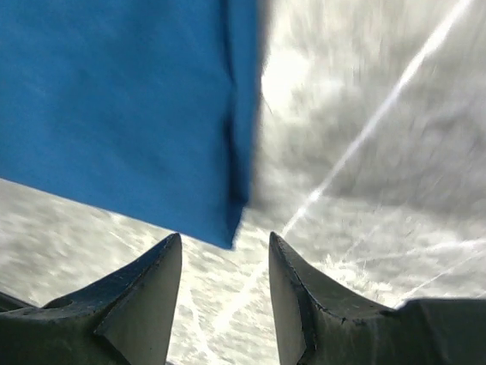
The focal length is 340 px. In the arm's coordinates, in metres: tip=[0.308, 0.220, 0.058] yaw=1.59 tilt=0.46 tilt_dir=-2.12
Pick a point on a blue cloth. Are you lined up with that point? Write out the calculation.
Blue cloth: at (107, 102)
Going straight down, the gripper lands at: (256, 191)
Gap right in the image ≈ -0.069 m
Gap up in the image ≈ 0.046 m
Image right, in the arm's axes = (cos(yaw), sin(yaw)) = (cos(1.59), sin(1.59)) = (-0.019, 1.000)
Image up, in the arm's axes = (-sin(yaw), cos(yaw)) = (-1.000, -0.019)
Move = gap right × image right + gap up × image up = -0.069 × (-0.019, 1.000) + 0.046 × (-1.000, -0.019) = (-0.045, -0.070) m
Target = tip + move = (0.308, 0.220) + (-0.045, -0.070) = (0.263, 0.150) m
Distance to move = √((-0.045)² + (-0.070)²) = 0.083 m
Lined up (within 0.02 m)? 0.083 ≥ 0.02, so no
